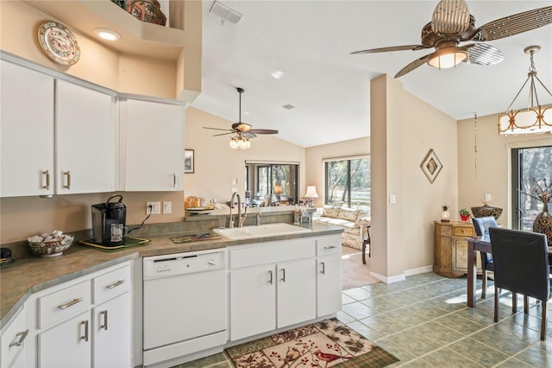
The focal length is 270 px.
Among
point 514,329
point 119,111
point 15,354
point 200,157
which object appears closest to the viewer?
point 15,354

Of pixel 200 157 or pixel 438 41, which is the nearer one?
pixel 438 41

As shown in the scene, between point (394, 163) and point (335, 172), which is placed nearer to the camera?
point (394, 163)

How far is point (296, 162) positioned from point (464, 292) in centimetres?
611

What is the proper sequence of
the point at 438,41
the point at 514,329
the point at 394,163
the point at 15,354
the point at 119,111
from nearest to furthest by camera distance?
the point at 15,354
the point at 438,41
the point at 119,111
the point at 514,329
the point at 394,163

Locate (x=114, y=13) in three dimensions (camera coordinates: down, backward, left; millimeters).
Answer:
(-1235, -1948, 1173)

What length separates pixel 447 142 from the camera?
4637 millimetres

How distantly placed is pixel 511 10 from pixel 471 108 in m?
2.11

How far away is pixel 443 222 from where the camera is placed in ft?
13.9

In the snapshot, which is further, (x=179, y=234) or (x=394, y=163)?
(x=394, y=163)

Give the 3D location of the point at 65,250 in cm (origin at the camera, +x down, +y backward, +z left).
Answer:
(47, -190, 149)

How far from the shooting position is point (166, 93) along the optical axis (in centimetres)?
253

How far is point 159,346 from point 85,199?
1.30 metres

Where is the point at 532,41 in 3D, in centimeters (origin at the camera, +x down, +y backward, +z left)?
(-142, -267, -255)

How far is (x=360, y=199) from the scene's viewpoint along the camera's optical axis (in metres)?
7.08

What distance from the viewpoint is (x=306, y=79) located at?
170 inches

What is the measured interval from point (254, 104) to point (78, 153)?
15.0ft

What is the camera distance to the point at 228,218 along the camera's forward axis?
2.77 metres

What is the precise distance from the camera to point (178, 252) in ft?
6.66

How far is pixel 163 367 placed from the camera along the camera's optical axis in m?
2.04

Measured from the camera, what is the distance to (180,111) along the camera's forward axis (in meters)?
2.38

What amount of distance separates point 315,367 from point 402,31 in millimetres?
3279

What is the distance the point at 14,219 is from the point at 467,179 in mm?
5773
